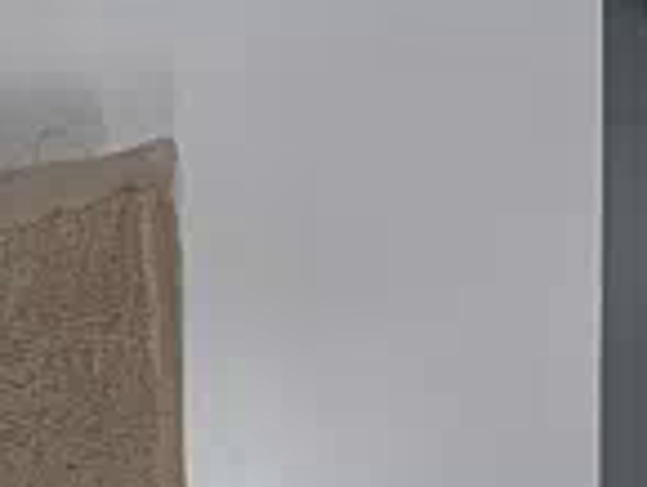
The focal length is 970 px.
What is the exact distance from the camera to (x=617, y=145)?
1803 millimetres

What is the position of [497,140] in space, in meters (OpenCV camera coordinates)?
(0.063, -0.038, 0.358)

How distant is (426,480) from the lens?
362 millimetres

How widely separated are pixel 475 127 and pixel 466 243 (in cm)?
4.2

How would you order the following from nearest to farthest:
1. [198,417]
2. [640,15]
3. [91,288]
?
[91,288]
[198,417]
[640,15]

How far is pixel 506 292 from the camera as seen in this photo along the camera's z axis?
0.37 meters

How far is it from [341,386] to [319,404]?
10 millimetres

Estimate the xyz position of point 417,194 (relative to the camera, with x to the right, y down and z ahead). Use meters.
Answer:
(0.032, -0.017, 0.337)

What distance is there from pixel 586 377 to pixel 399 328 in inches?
4.47

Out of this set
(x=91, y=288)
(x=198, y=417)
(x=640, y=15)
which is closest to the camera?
(x=91, y=288)

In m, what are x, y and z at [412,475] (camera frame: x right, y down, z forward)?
(0.031, 0.083, 0.357)

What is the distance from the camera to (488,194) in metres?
0.36

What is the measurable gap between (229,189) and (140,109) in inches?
1.54

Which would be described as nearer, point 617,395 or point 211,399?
point 211,399

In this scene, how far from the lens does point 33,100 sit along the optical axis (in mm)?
244

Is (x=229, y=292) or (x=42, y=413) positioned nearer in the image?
(x=42, y=413)

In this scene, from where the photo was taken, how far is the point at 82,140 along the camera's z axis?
0.836ft

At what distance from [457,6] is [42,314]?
18.3 cm

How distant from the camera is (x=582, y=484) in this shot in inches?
16.66

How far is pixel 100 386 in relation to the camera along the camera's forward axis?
24.4 cm

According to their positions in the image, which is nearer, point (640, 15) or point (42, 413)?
point (42, 413)

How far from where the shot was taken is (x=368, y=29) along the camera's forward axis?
0.31m

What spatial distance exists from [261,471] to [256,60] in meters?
0.13
